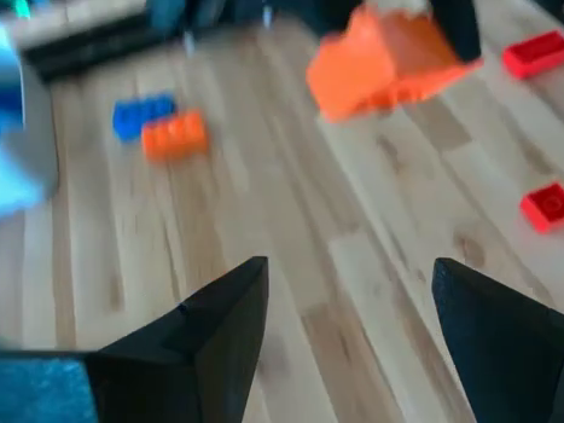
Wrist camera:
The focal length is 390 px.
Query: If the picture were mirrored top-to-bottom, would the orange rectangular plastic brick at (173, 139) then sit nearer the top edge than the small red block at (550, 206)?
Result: no
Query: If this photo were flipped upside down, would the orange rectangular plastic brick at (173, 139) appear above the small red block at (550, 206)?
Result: no
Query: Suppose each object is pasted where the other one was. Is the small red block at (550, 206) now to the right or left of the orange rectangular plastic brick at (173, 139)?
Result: left
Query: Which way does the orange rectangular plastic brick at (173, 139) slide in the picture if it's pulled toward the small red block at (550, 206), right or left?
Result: right
